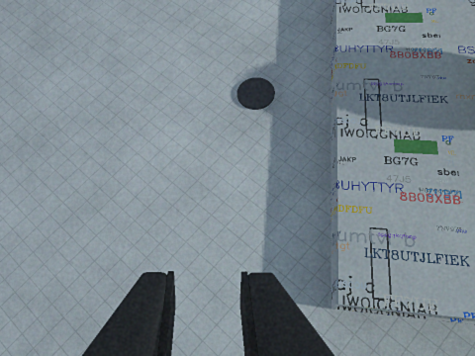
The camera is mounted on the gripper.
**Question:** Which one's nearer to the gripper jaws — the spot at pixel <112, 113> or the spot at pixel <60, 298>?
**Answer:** The closer one is the spot at pixel <60, 298>.

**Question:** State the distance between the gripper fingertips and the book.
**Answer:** Estimated at 0.192 meters.

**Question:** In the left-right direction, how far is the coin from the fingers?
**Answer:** It comes to 0.033 meters right.

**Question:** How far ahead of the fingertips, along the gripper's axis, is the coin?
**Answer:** 0.210 meters or so.

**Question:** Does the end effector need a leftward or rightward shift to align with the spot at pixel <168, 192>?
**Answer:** Hmm, left.

